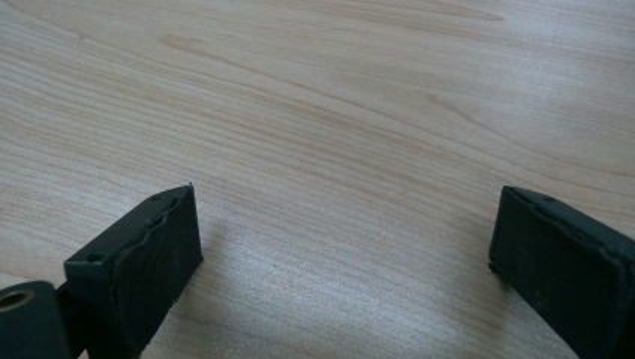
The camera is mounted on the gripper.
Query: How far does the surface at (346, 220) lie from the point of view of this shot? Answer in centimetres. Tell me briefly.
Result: The range from the camera to the surface at (346, 220) is 10.2 cm.
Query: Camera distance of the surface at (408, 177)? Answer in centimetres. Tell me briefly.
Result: The distance from the camera to the surface at (408, 177) is 10.9 cm.
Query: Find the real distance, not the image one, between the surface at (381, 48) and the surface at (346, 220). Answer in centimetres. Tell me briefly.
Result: The estimated distance from the surface at (346, 220) to the surface at (381, 48) is 8.0 cm.
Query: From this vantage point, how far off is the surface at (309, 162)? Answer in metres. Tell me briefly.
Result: The camera sees the surface at (309, 162) at a depth of 0.112 m.
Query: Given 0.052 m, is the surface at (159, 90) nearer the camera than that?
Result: No
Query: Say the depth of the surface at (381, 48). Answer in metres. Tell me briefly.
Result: The surface at (381, 48) lies at roughly 0.138 m from the camera.
